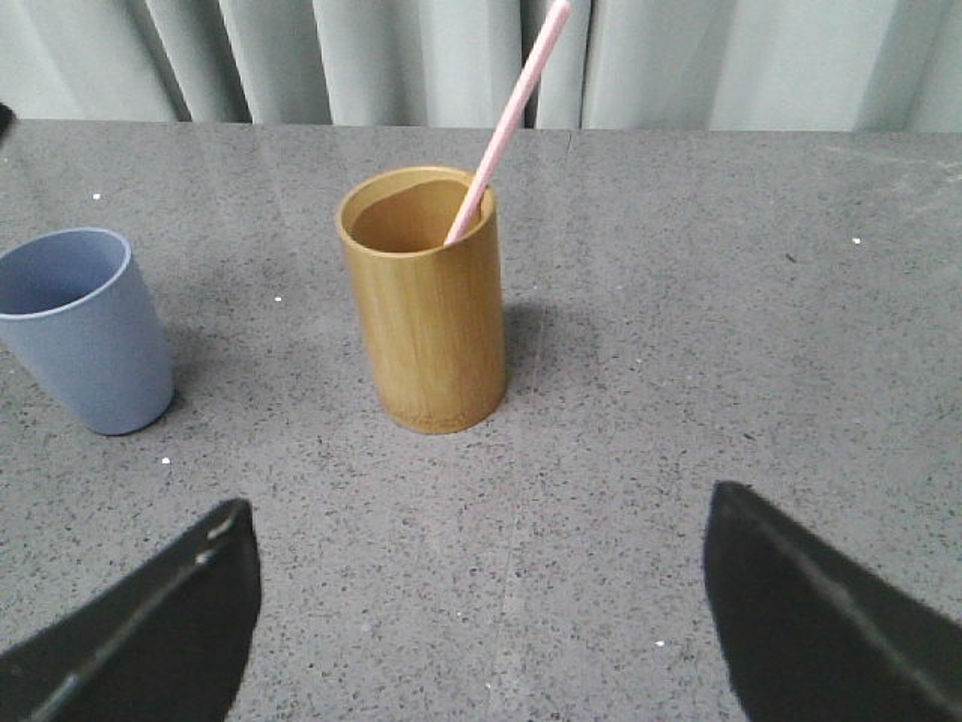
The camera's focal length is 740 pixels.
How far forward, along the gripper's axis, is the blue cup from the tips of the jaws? The blue cup: 25 centimeters.
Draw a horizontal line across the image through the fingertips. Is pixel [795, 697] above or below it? Pixel [795, 697] appears below the fingertips in the image.
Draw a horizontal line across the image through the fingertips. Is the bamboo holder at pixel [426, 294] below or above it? In the image, the bamboo holder at pixel [426, 294] is above the fingertips.
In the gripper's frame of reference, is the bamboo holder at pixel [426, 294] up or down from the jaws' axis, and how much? Move the gripper 3 centimeters down.
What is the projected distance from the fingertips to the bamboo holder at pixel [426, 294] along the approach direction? 24 centimeters more.
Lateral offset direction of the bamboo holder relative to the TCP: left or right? Looks like left.
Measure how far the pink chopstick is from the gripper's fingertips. 27 centimeters from the fingertips.
